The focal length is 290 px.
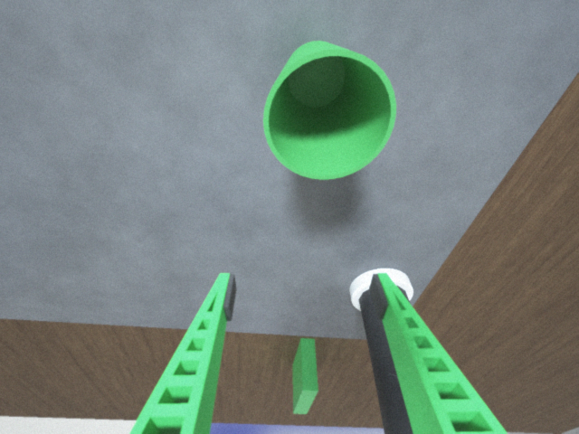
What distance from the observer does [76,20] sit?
0.721 feet

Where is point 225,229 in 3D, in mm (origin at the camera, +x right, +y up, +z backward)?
(-80, -15, -360)

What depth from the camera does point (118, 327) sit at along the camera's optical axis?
219.1cm

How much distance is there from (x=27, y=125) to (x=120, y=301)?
0.29 m

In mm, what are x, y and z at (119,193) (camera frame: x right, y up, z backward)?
(-192, 27, -324)

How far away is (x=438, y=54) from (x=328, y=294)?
33.9 centimetres

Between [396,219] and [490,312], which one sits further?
[490,312]

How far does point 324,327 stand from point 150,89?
1.470 ft

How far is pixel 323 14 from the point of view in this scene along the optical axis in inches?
8.58

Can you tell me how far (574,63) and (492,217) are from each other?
4.928 feet

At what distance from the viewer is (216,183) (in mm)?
316

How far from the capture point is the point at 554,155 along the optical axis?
4.151 feet

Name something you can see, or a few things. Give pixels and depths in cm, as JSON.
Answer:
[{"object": "cup", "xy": [328, 111], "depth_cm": 24.8}]

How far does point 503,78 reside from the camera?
0.813ft

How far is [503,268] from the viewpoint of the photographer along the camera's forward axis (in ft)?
5.76

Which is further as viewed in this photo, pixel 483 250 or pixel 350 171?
pixel 483 250

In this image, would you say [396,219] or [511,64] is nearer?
[511,64]

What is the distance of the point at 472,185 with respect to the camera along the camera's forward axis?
0.32 metres
